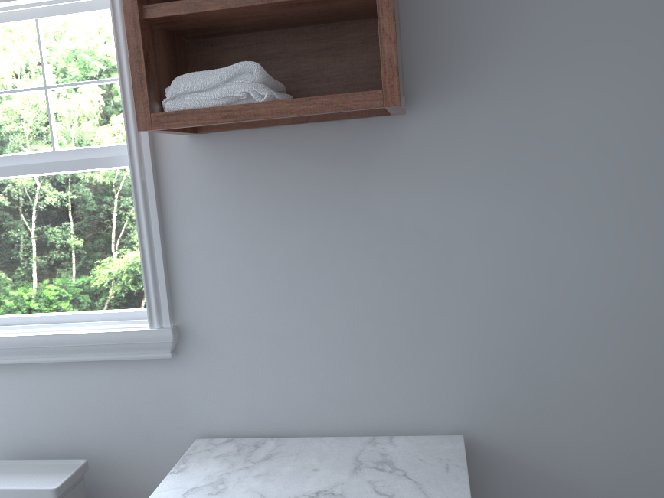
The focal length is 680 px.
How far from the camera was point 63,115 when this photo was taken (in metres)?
13.8

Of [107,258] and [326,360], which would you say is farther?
[107,258]

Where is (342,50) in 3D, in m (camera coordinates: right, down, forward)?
(0.03, -0.56, 1.90)

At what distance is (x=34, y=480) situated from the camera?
2013 millimetres

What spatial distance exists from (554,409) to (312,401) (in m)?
0.71

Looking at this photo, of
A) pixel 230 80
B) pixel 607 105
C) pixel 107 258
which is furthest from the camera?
pixel 107 258

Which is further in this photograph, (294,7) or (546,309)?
(546,309)

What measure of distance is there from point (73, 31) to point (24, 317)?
44.0 feet

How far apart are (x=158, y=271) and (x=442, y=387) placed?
3.03ft

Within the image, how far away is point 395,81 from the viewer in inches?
61.6

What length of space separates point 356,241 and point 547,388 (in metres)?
0.70

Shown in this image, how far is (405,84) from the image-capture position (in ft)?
6.27

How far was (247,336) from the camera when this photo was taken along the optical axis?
6.81 ft

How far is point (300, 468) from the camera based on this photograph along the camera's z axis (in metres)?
1.87

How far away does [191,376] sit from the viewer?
212 cm

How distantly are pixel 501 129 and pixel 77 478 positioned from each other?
1.62m

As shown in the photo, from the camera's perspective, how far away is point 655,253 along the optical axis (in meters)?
1.88

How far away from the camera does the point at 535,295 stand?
6.36 feet

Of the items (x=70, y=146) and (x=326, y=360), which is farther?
(x=70, y=146)

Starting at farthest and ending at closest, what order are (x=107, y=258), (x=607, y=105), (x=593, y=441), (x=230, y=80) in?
(x=107, y=258)
(x=593, y=441)
(x=607, y=105)
(x=230, y=80)

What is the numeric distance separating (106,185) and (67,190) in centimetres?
76

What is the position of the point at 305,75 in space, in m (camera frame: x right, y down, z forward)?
(-0.08, -0.49, 1.93)

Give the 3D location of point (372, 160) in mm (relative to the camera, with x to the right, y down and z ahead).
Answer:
(116, -254, 1951)
